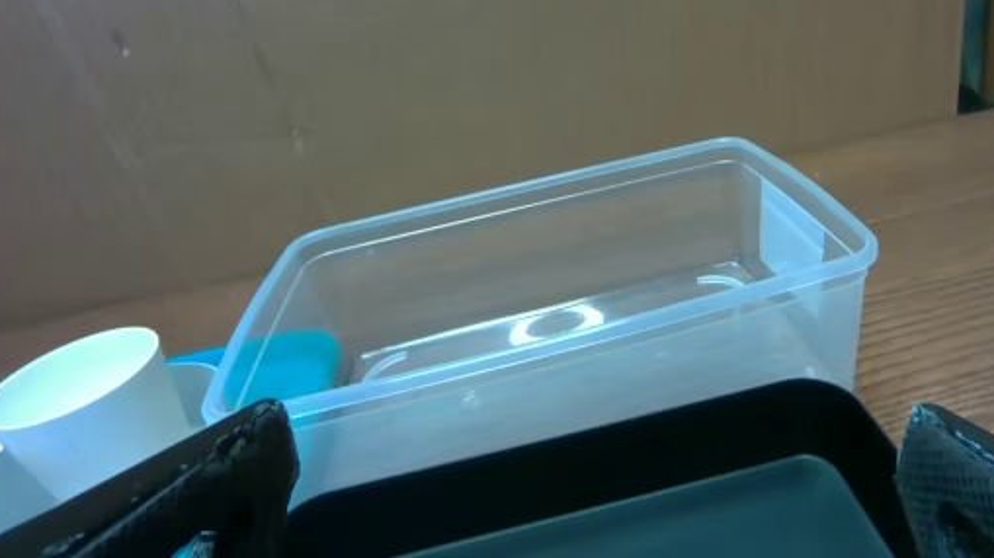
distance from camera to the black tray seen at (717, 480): 31 centimetres
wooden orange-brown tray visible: False
